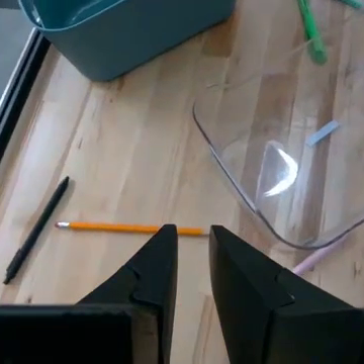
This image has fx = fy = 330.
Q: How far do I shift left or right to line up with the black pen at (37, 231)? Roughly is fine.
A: Left by 17 centimeters
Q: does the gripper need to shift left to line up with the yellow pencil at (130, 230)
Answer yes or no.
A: Yes
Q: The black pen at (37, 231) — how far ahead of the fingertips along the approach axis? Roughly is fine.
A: Approx. 26 centimeters
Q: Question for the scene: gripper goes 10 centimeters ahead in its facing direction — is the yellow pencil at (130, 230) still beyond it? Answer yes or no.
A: Yes
